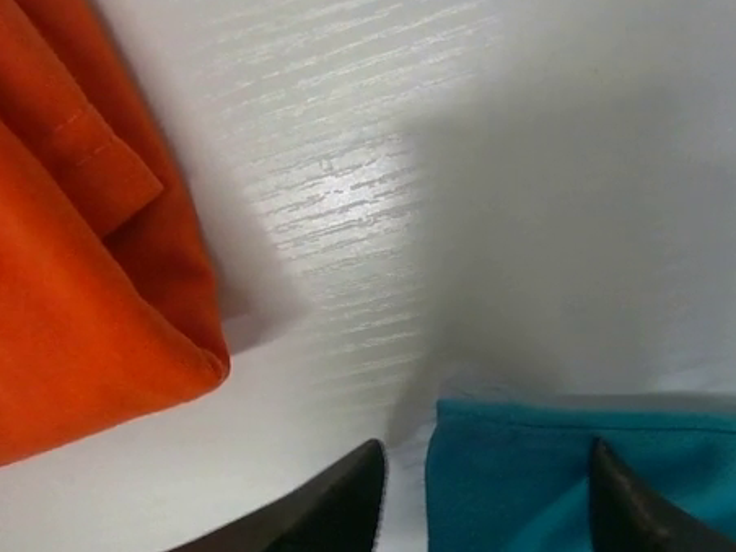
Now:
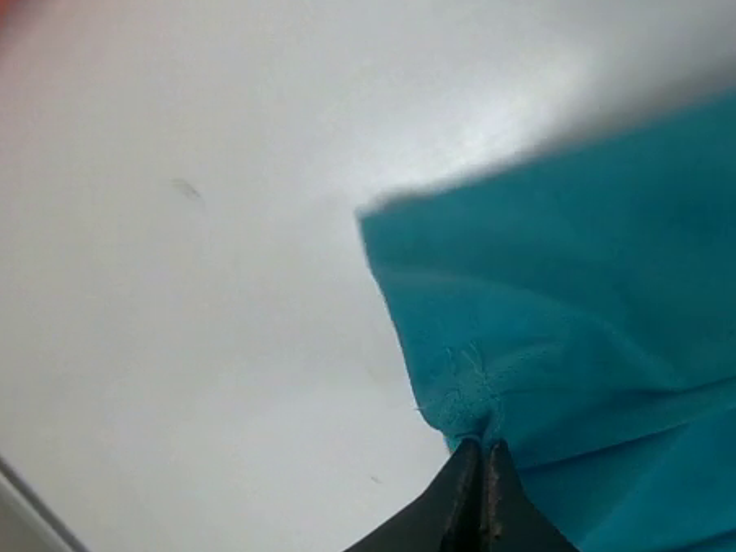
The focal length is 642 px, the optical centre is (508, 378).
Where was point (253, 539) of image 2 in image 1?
out of view
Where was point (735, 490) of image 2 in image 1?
out of view
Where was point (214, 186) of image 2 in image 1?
out of view
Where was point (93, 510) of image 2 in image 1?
out of view
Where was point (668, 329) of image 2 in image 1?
out of view
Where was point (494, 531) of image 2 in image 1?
on the gripper
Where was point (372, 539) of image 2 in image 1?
on the gripper
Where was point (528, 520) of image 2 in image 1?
on the gripper
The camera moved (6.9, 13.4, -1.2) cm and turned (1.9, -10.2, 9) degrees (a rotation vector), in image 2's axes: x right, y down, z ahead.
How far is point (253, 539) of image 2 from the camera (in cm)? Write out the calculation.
In image 1: out of view, so can't triangulate
Depth by eye ≈ 26.2 cm
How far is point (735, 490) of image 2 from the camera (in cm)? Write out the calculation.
In image 1: out of view, so can't triangulate
Depth by eye ≈ 20.2 cm
